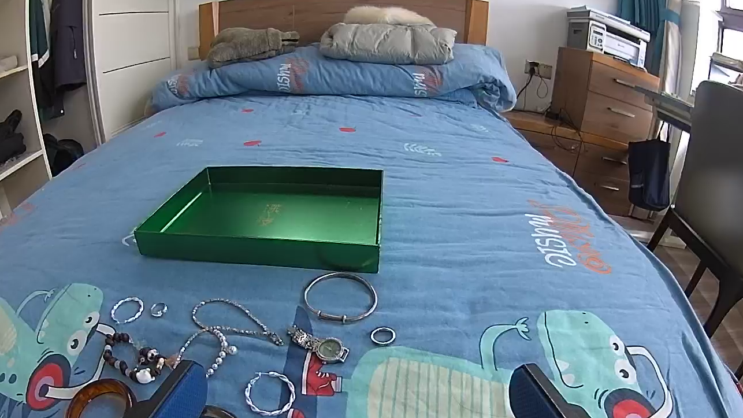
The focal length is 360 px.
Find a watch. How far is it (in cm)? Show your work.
Location: (329, 349)
Edges: (291, 338), (347, 355)
Apparent size = sqrt((347 - 291)^2 + (355 - 338)^2) = 59 px
Real size: about 5.0 cm
Distance = focal length * real size / apparent size = 360 * 5.0 / 59 = 30.5 cm
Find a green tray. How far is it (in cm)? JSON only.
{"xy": [319, 218], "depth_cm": 47.0}
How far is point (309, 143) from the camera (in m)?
0.762
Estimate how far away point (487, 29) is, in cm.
152.4
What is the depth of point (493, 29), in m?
1.523
